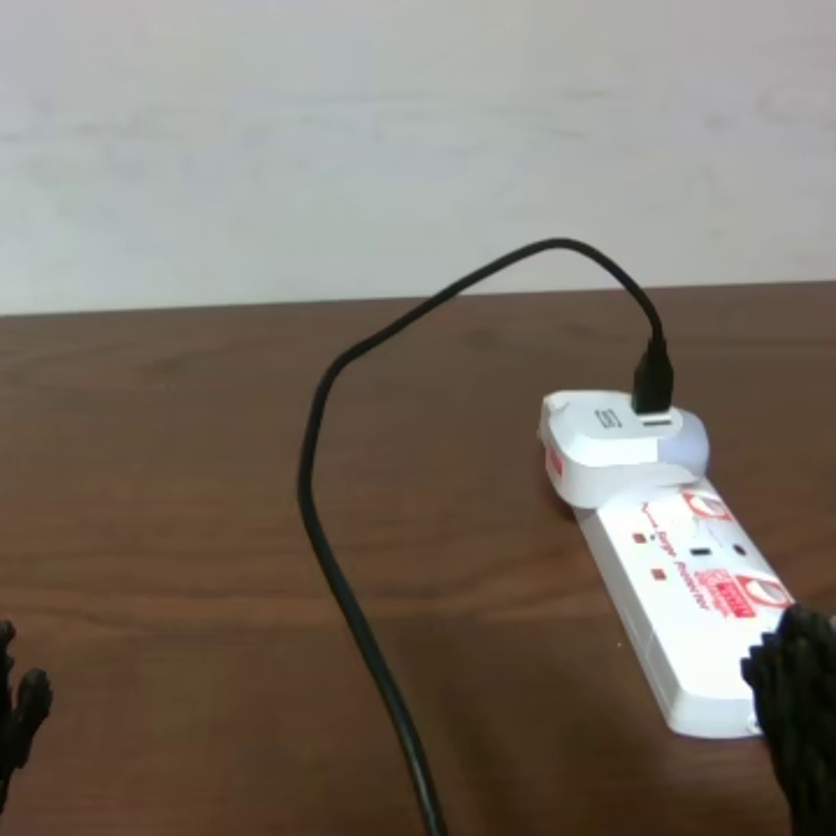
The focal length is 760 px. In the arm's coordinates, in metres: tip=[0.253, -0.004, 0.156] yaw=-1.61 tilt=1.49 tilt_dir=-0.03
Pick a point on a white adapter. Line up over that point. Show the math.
White adapter: pixel (697, 593)
Going straight down, the gripper lands: below the image
Error right in the image ≈ 0.122 m
Error up in the image ≈ 0.159 m
Image right, in the arm's axes = (cos(yaw), sin(yaw)) = (cos(-1.61), sin(-1.61)) = (-0.039, -0.999)
Image up, in the arm's axes = (-sin(yaw), cos(yaw)) = (0.999, -0.039)
Move = error right × image right + error up × image up = 0.122 × (-0.039, -0.999) + 0.159 × (0.999, -0.039) = (0.154, -0.128) m
New position = tip + move = (0.253, -0.004) + (0.154, -0.128) = (0.407, -0.132) m
Distance to move = √(0.154² + (-0.128)²) = 0.200 m
Lined up before the move (within 0.02 m)? 0.200 ≥ 0.02, so no
